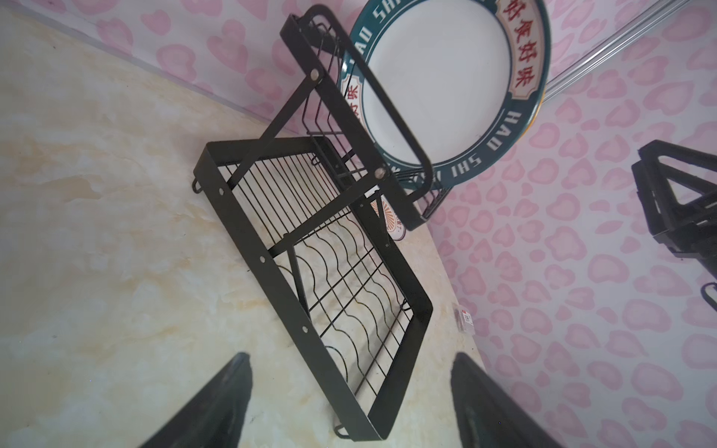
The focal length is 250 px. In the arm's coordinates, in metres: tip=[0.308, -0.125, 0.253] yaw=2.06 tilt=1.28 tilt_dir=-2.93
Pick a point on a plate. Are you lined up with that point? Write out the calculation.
Plate: pixel (456, 58)
Where the gripper would land, going straight down: (167, 422)
Gap right in the image ≈ 0.078 m
Gap up in the image ≈ 0.268 m
Image right, in the arm's axes = (cos(yaw), sin(yaw)) = (cos(2.06), sin(2.06)) = (-0.470, 0.883)
Image up, in the arm's axes = (-sin(yaw), cos(yaw)) = (-0.883, -0.470)
Move = gap right × image right + gap up × image up = 0.078 × (-0.470, 0.883) + 0.268 × (-0.883, -0.470) = (-0.273, -0.057) m
Target = tip + move = (0.308, -0.125) + (-0.273, -0.057) = (0.035, -0.182) m
Distance to move = √((-0.273)² + (-0.057)²) = 0.279 m
Lined up (within 0.02 m)? 0.279 ≥ 0.02, so no
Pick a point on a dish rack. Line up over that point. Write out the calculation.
Dish rack: pixel (292, 192)
Where the gripper would land, going straight down: (167, 422)
Gap right in the image ≈ 0.069 m
Gap up in the image ≈ 0.323 m
Image right, in the arm's axes = (cos(yaw), sin(yaw)) = (cos(2.06), sin(2.06)) = (-0.470, 0.883)
Image up, in the arm's axes = (-sin(yaw), cos(yaw)) = (-0.883, -0.470)
Move = gap right × image right + gap up × image up = 0.069 × (-0.470, 0.883) + 0.323 × (-0.883, -0.470) = (-0.318, -0.091) m
Target = tip + move = (0.308, -0.125) + (-0.318, -0.091) = (-0.010, -0.216) m
Distance to move = √((-0.318)² + (-0.091)²) = 0.331 m
Already lined up (within 0.02 m)? 0.331 ≥ 0.02, so no
